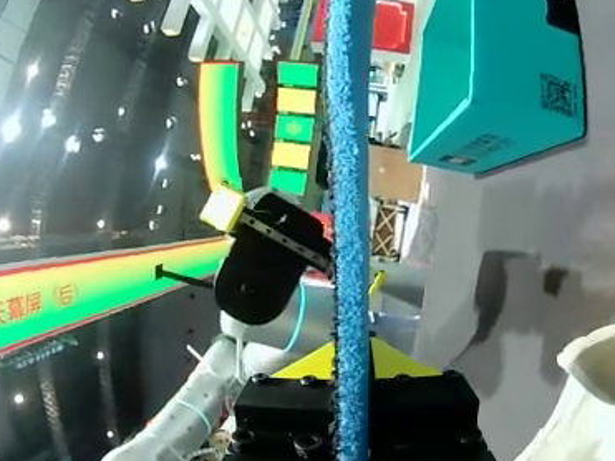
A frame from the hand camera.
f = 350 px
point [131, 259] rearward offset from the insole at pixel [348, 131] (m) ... 6.3
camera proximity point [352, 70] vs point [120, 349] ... point [352, 70]
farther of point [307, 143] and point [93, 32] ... point [307, 143]
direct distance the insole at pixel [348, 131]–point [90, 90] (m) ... 6.4
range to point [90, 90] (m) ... 4.8
